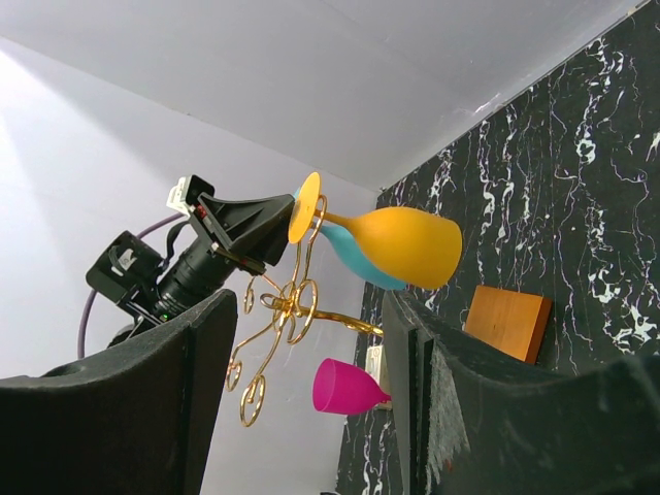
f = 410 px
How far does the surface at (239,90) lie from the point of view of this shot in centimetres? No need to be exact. The distance from the camera to the surface at (239,90) is 85 cm.
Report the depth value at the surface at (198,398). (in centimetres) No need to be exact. The surface at (198,398) has a depth from the camera of 10 cm.
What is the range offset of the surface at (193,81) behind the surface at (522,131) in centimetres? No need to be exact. The front-to-back separation from the surface at (522,131) back to the surface at (193,81) is 19 cm.
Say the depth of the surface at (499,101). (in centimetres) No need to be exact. The surface at (499,101) appears at a camera distance of 73 cm.
